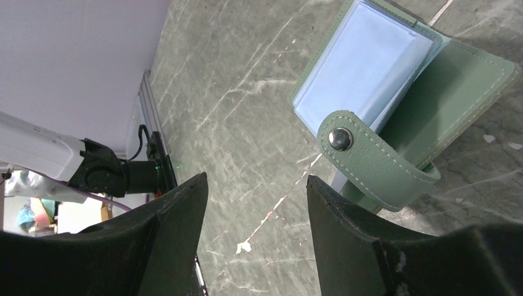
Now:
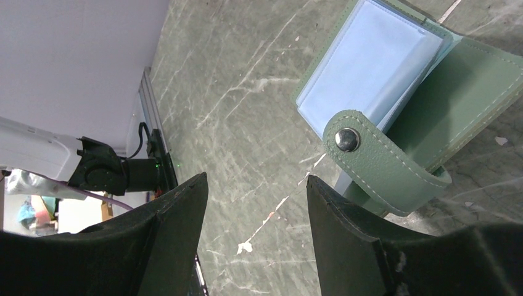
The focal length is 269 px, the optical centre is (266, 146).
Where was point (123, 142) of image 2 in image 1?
[123, 145]
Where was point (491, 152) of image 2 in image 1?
[480, 149]
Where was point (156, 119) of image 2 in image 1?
[155, 121]
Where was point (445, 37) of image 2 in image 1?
[435, 39]
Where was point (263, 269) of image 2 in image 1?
[262, 268]
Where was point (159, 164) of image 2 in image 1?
[159, 166]
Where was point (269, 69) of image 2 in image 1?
[267, 71]
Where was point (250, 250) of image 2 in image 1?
[249, 250]
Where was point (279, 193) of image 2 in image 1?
[276, 193]
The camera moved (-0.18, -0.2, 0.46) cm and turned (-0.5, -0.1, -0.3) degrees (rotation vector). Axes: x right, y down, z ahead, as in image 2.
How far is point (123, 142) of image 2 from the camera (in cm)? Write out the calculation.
Same point in image 1: (123, 145)
Lens distortion: small
With the camera's turn undone = (123, 145) rotated by (0.5, 0.1, 0.3) degrees = (124, 142)
Shift in x = 124 − 123 = 1 px, too small to triangulate
Depth by eye ≈ 80.1 cm
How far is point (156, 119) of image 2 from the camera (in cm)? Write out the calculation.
Same point in image 1: (155, 121)
Lens distortion: small
With the camera's turn undone = (155, 121) rotated by (0.5, 0.1, 0.3) degrees = (156, 118)
Shift in y = 118 − 119 = -1 px, too small to triangulate
Depth by eye ≈ 57.8 cm
